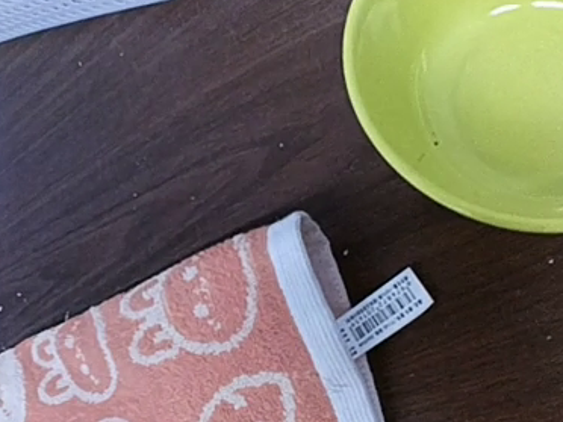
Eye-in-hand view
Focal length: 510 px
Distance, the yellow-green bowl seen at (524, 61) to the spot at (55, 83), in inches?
approx. 10.7 inches
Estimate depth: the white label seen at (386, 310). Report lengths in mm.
approx. 173 millimeters
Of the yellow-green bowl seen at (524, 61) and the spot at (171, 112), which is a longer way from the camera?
the spot at (171, 112)
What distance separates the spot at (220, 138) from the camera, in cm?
approx. 23.1 centimeters
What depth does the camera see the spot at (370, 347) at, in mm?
approx. 169 millimeters
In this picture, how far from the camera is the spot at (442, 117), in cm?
approx. 17.4 centimeters
